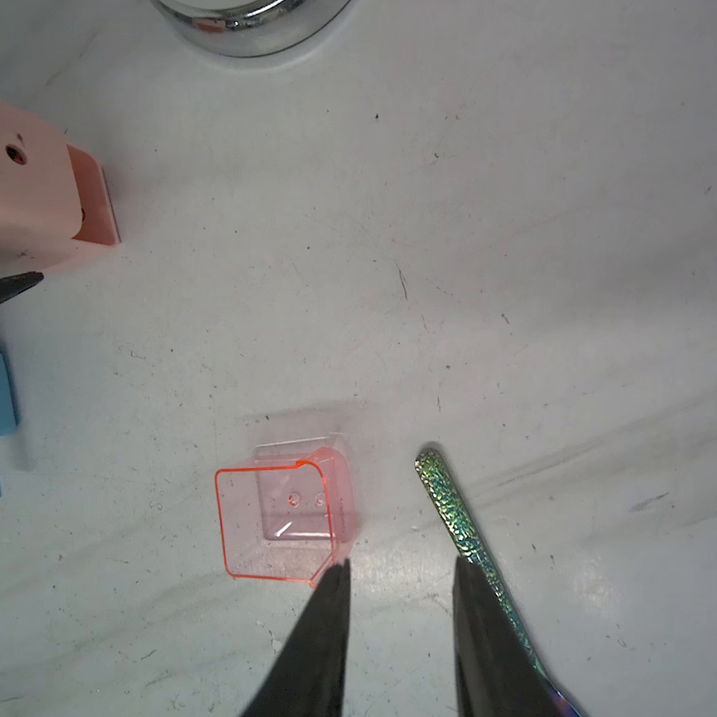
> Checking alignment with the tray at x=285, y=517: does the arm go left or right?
Left.
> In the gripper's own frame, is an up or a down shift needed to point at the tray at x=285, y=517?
Down.
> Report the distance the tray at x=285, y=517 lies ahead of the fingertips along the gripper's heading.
10.3 centimetres.
